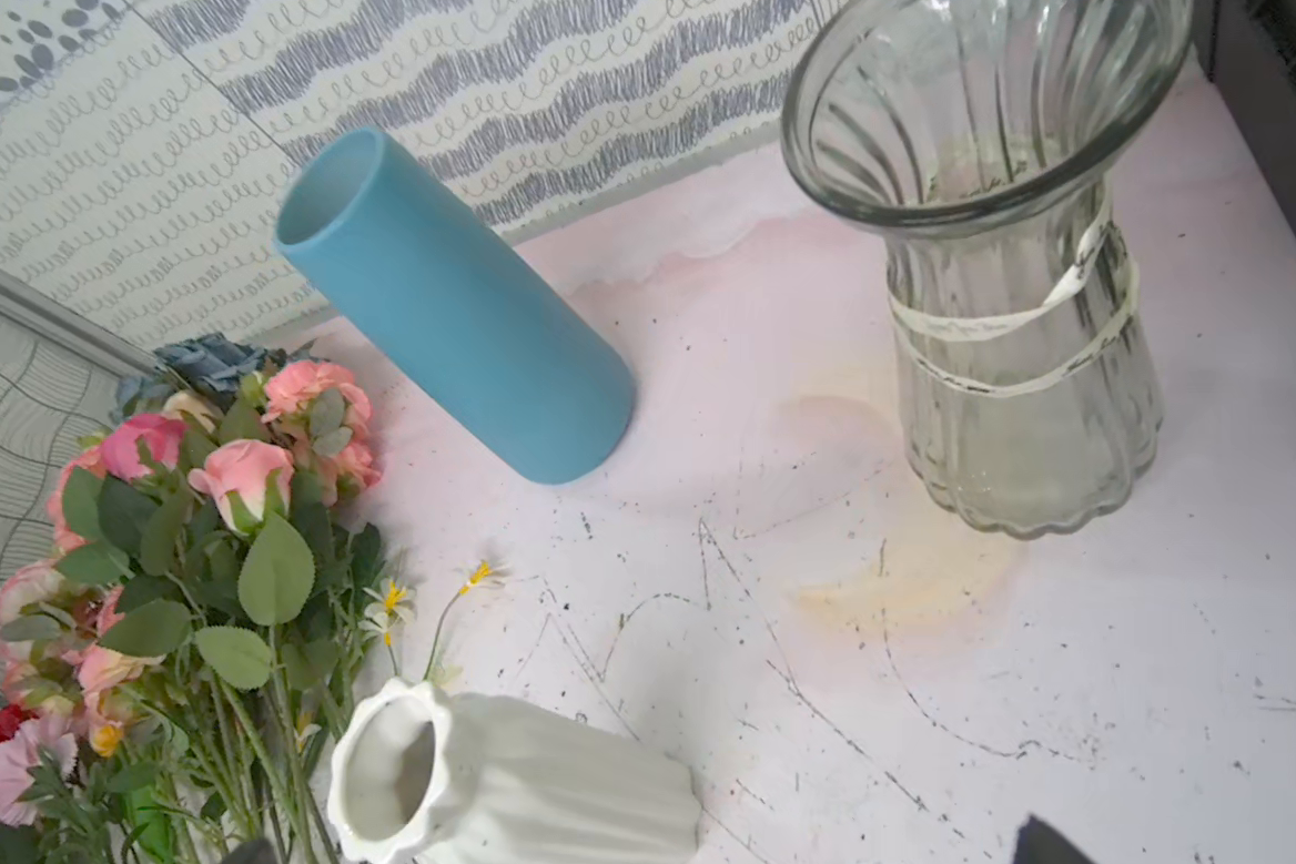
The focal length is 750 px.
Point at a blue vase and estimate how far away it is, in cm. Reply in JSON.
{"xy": [400, 254], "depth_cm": 34.1}
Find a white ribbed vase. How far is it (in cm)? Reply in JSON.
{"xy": [482, 785], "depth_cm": 23.4}
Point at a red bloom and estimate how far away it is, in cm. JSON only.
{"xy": [0, 721], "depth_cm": 60.1}
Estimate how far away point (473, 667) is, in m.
0.462
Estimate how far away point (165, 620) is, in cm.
46.3
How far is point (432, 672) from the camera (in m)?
0.476
